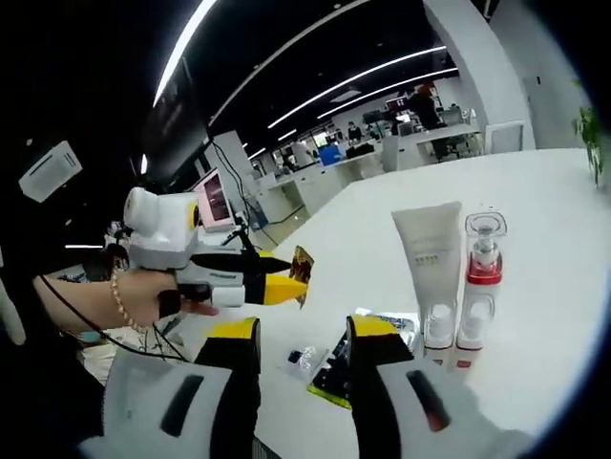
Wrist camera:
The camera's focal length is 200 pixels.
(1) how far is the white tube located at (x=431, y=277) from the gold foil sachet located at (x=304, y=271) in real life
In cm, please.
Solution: 13.5
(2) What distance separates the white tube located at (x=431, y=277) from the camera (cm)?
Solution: 15.1
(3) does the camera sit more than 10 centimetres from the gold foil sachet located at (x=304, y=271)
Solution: yes
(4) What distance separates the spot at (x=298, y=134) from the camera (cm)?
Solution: 493.3
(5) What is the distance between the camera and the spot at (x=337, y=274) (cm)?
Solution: 44.2
